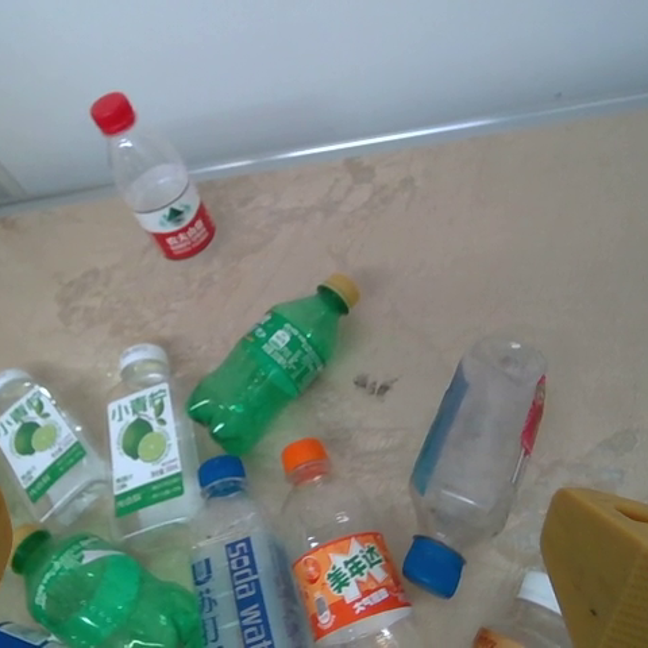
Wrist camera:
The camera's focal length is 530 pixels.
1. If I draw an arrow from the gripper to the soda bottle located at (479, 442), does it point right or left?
right
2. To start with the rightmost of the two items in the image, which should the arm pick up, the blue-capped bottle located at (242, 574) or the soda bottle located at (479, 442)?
the soda bottle
